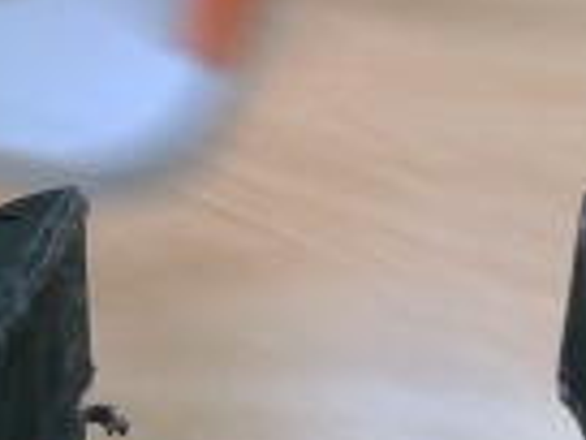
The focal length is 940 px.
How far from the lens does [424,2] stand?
0.689ft

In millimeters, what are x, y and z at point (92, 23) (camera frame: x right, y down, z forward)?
(-42, -41, 194)

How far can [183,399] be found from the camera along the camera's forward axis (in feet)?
0.507

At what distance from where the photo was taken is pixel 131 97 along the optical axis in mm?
180

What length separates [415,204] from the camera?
0.177 metres

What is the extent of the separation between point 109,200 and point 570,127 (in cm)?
9.1

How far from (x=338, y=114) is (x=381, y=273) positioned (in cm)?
3.9

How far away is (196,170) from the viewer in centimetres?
18.3

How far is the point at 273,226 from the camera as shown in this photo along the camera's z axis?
175 millimetres

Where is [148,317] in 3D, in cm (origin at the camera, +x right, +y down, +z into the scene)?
(-2.6, 1.7, 16.4)

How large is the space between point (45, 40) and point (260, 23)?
0.156ft

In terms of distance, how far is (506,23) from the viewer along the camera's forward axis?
0.205 meters

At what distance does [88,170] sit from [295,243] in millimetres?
41

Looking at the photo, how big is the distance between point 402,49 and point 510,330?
70 millimetres

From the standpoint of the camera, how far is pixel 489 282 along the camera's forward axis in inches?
6.54

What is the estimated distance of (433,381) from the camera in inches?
6.10

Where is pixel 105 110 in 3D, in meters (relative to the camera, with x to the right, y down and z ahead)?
(-0.036, -0.021, 0.178)
